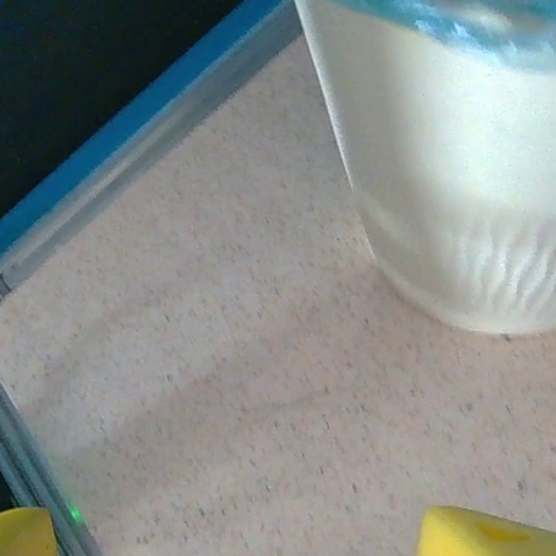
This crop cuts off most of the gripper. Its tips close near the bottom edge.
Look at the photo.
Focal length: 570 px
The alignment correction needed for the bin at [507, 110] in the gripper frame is 9.7 centimeters to the right and 5.3 centimeters up.
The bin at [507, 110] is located 18.1 centimeters from the end effector's fingertips.
